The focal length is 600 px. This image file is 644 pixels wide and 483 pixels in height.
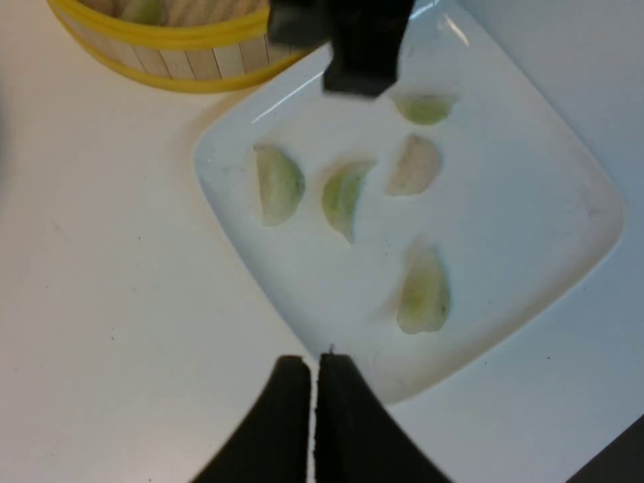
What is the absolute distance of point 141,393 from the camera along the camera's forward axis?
0.395 meters

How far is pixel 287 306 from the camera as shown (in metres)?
0.405

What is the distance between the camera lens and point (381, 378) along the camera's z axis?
396 mm

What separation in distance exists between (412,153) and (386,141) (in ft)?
0.071

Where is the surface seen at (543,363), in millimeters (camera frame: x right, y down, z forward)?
(146, 81, 406)

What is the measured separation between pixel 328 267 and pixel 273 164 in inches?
3.31

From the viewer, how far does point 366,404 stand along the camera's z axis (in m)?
0.093

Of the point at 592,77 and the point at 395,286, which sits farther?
the point at 592,77

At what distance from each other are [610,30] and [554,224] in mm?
163

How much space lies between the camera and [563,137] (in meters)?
0.438

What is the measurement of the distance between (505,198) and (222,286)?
0.677ft

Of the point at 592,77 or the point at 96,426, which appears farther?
the point at 592,77

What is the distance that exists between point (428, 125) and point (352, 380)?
1.187 feet

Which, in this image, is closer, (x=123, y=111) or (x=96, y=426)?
(x=96, y=426)

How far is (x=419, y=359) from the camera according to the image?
0.400 metres

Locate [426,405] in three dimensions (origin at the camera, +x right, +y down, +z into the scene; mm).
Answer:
(68, 107, 396)

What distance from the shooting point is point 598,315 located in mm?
415

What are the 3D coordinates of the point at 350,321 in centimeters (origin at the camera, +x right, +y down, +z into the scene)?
(1.9, 5.4, 40.5)

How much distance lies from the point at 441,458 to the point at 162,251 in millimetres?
231

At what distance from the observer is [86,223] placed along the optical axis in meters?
0.423

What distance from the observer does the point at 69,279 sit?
41.3 centimetres
